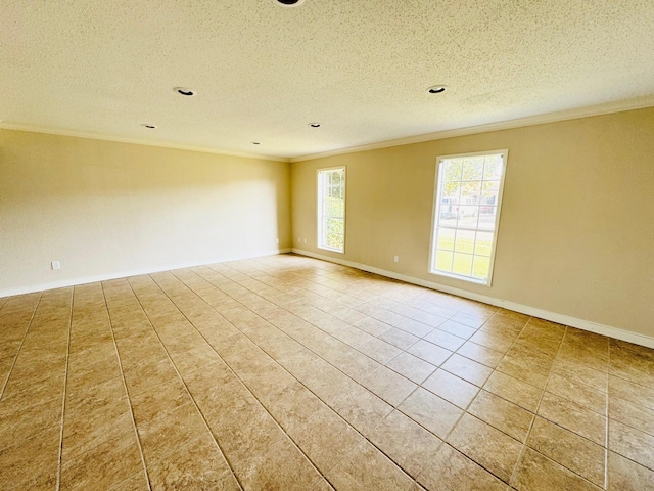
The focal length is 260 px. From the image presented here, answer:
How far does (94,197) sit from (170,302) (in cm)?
237

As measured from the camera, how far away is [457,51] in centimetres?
181

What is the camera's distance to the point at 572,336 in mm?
2910

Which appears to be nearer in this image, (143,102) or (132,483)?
(132,483)

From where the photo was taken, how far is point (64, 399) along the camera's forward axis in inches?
76.2

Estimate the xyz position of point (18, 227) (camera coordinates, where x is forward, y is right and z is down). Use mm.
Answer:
(3816, -4477, -260)

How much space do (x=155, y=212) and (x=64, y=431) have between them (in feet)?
13.4

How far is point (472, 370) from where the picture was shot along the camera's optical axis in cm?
230

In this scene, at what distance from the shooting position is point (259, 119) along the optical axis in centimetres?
335

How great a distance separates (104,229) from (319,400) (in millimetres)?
4746

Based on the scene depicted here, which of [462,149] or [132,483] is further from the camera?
[462,149]

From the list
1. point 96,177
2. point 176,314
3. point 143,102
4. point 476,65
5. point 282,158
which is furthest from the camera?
point 282,158

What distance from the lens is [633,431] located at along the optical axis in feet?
5.63

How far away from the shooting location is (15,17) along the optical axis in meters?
1.49

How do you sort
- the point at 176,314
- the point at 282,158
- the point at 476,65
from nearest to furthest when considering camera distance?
the point at 476,65 → the point at 176,314 → the point at 282,158

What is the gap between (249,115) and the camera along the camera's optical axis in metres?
3.19

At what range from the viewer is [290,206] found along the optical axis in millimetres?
7055

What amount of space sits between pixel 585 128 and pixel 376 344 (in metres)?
3.25

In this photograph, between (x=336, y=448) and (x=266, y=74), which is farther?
(x=266, y=74)

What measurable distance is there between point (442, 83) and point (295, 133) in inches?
92.9

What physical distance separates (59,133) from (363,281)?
5.29 meters

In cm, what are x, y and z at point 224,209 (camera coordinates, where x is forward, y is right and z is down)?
(587, -229, -81)

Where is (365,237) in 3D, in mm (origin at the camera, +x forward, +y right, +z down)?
(5352, 781, -156)
